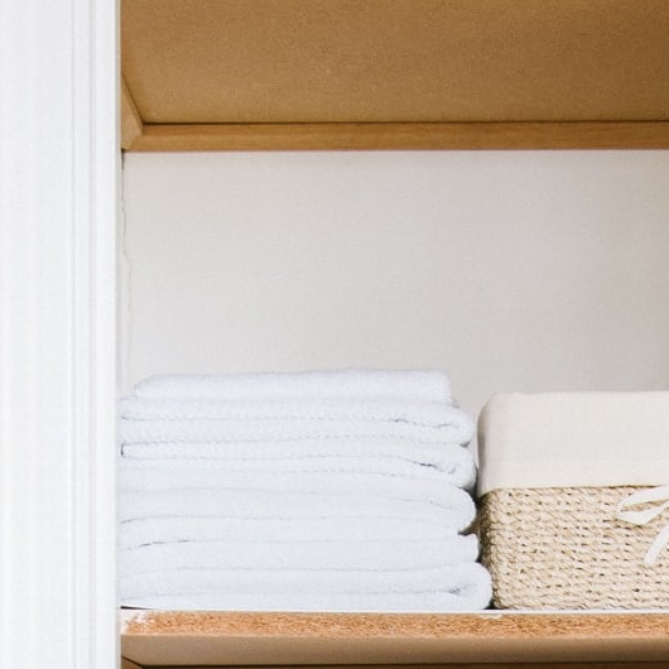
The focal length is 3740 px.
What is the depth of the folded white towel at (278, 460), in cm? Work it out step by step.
Opposite edges: (124, 447), (474, 471)
Real size ≈ 23.4 cm
Apparent size = √((474 - 124)² + (471 - 447)²) = 351 px
Depth = focal length · real size / apparent size = 3740 · 23.4 / 351 = 249.3 cm
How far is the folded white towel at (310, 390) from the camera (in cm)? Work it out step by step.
Opposite edges: (137, 384), (452, 390)
Real size ≈ 21.1 cm
Apparent size = √((452 - 137)² + (390 - 384)²) = 315 px
Depth = focal length · real size / apparent size = 3740 · 21.1 / 315 = 250.5 cm
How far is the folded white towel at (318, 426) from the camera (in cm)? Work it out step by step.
Opposite edges: (119, 419), (472, 423)
Real size ≈ 23.6 cm
Apparent size = √((472 - 119)² + (423 - 419)²) = 353 px
Depth = focal length · real size / apparent size = 3740 · 23.6 / 353 = 250.0 cm
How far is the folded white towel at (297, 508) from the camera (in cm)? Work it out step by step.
Opposite edges: (119, 510), (476, 510)
Real size ≈ 23.7 cm
Apparent size = 476 - 119 = 357 px
Depth = focal length · real size / apparent size = 3740 · 23.7 / 357 = 248.3 cm
